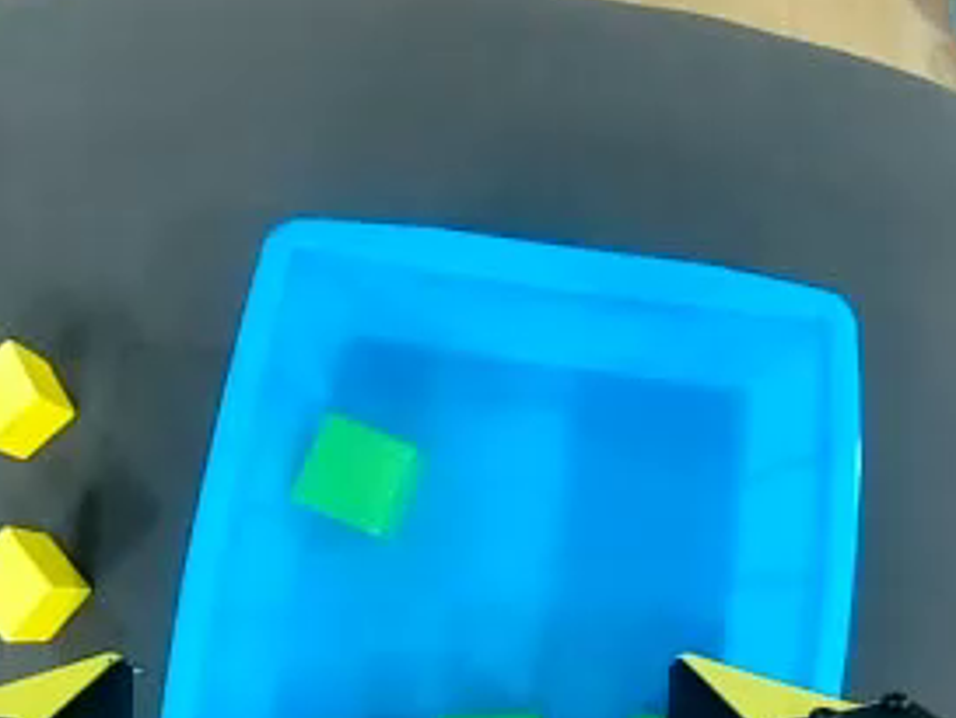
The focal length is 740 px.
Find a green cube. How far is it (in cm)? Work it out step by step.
Position in the image: (358, 471)
Edges: (309, 456), (407, 495)
Span in the image = sqrt((407 - 309)^2 + (495 - 456)^2) = 105 px
Physical span: about 3.2 cm
Depth = focal length * physical span / span in the image = 740 * 3.2 / 105 = 22.6 cm
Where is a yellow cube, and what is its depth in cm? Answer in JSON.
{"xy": [19, 401], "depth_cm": 24.3}
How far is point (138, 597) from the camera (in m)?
0.25
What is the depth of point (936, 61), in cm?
106.9
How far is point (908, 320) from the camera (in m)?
0.25
